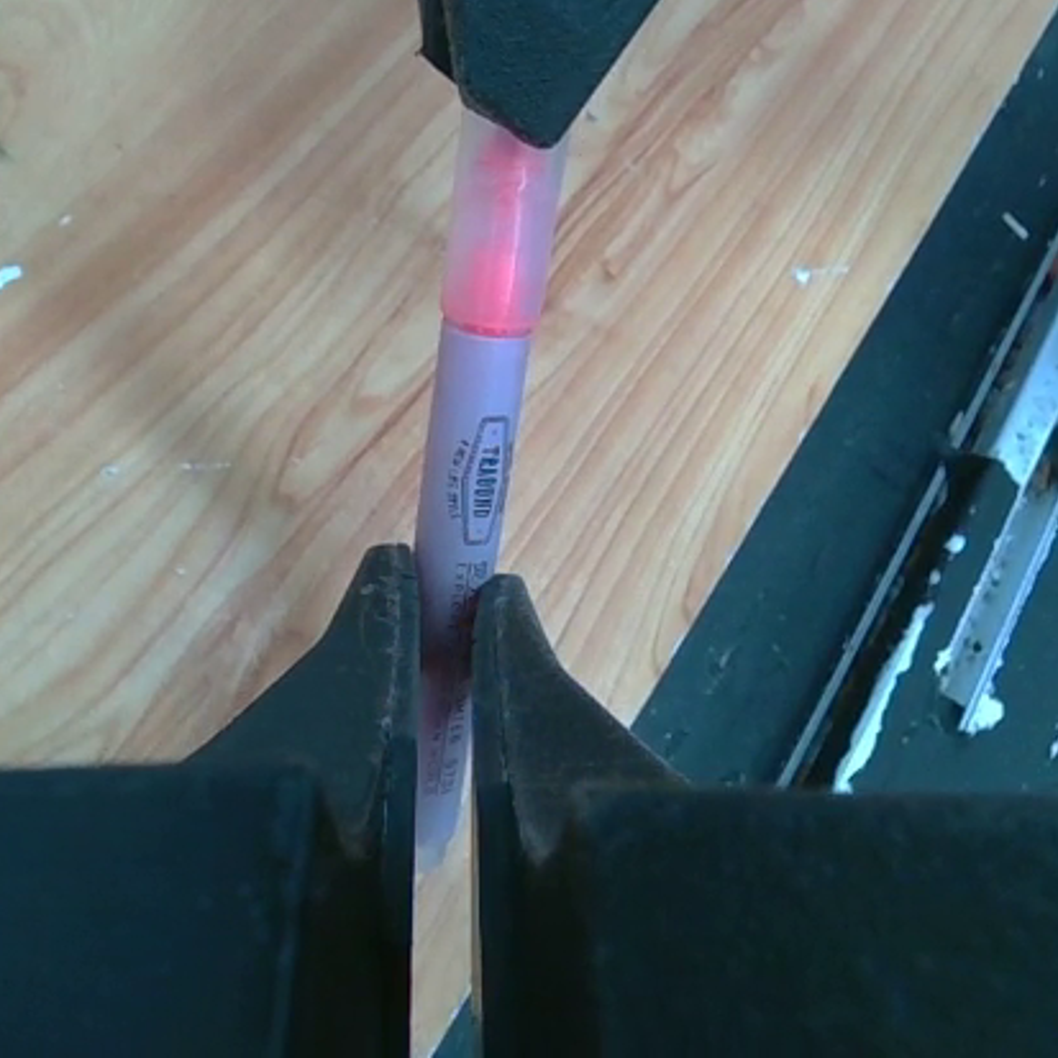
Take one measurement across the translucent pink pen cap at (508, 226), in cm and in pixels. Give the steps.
True size ~ 1.1 cm
Opposite edges: (454, 219), (551, 233)
Apparent size = sqrt((551 - 454)**2 + (233 - 219)**2) = 98 px
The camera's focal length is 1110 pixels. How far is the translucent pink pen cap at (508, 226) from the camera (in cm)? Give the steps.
Distance from the camera = focal length * true size / apparent size = 1110 * 1.1 / 98 = 12.5 cm
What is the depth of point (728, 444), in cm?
22.4
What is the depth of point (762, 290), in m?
0.240
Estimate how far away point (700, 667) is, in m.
0.228
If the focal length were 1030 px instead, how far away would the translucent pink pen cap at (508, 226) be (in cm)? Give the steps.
Distance from the camera = focal length * true size / apparent size = 1030 * 1.1 / 98 = 11.6 cm
